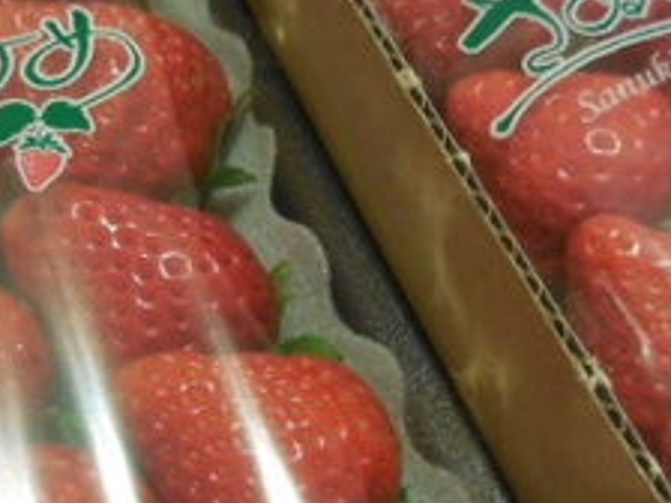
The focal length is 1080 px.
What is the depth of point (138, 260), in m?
0.160
